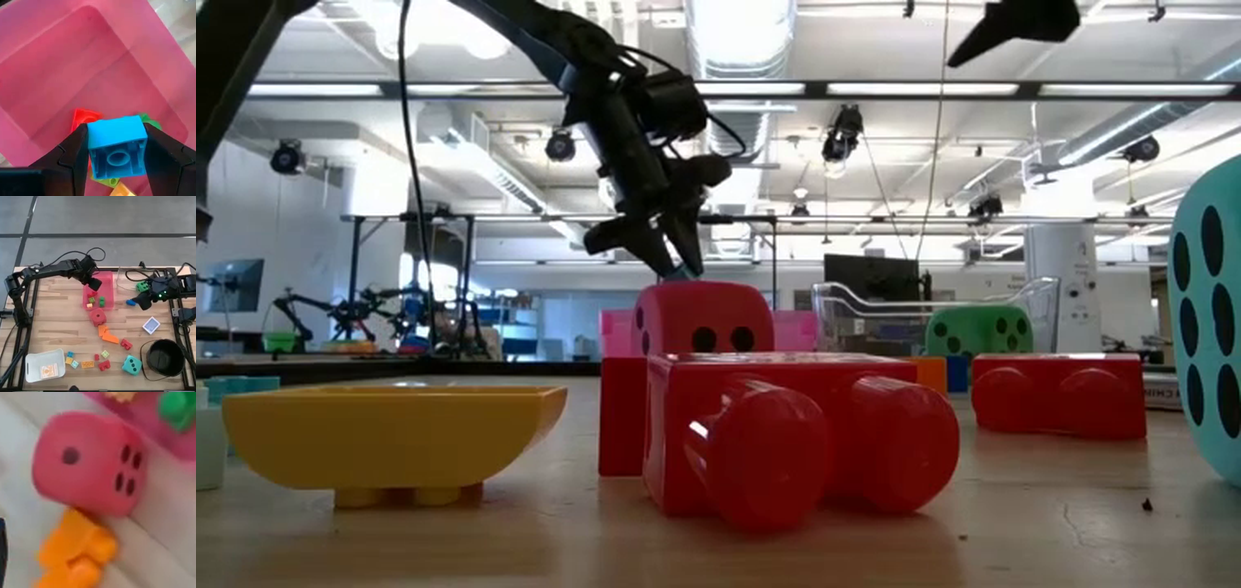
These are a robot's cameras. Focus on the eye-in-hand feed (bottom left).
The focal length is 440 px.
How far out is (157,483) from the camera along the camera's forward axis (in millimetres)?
428

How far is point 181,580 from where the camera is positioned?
39.6 centimetres

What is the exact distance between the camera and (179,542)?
0.41m

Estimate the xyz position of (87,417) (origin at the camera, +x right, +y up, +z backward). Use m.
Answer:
(-0.009, 0.065, -0.389)

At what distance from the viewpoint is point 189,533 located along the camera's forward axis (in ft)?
1.32

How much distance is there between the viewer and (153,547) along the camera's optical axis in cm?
41.5

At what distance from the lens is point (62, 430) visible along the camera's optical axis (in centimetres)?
39.5

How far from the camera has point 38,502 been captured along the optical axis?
48.6 centimetres

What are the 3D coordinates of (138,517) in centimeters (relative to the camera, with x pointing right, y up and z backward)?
(4.0, -2.6, -42.9)

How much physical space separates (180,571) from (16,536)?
187 millimetres

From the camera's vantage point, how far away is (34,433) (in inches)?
20.10

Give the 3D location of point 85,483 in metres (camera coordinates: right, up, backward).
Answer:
(-0.010, 0.006, -0.372)

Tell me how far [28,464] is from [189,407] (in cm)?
19.8

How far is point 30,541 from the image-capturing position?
47.9 centimetres
